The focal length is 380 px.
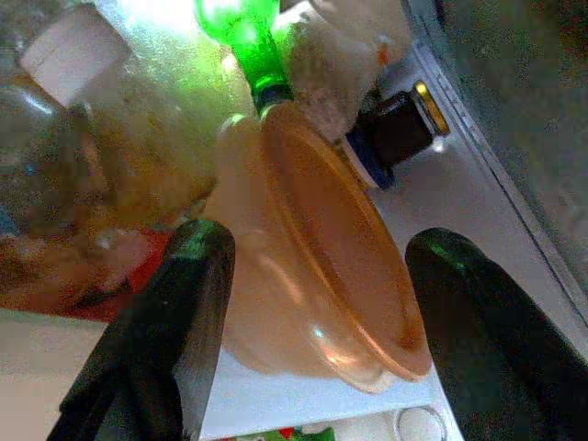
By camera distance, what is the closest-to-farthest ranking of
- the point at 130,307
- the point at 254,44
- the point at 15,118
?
the point at 130,307, the point at 15,118, the point at 254,44

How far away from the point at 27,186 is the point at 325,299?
0.176m

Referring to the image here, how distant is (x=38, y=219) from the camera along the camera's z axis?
20.1cm

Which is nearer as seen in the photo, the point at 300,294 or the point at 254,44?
the point at 300,294

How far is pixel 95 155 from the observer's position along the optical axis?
0.716 feet

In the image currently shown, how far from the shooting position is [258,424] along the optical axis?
0.456ft

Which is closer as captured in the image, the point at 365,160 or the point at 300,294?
the point at 300,294

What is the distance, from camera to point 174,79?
28.9 centimetres

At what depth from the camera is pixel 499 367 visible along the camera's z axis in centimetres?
6.2

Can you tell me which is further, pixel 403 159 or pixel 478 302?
pixel 403 159

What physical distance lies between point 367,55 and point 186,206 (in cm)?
19.5

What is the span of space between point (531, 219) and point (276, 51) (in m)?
0.270

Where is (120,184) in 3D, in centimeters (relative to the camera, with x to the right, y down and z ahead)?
(-12.2, -2.3, 25.4)

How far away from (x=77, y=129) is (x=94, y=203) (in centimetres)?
4.7

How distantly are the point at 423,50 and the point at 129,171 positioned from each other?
1.195ft

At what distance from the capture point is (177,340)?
0.061 metres

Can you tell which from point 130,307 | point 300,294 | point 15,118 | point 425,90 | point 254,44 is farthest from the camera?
point 425,90

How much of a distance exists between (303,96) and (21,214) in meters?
0.198

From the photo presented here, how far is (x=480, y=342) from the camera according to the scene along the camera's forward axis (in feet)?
0.220

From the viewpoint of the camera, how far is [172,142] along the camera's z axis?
28.4cm

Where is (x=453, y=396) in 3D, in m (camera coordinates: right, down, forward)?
(0.034, 0.039, 0.080)

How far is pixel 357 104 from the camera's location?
0.320 metres

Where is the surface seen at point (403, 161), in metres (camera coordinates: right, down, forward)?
(0.115, -0.062, 0.399)
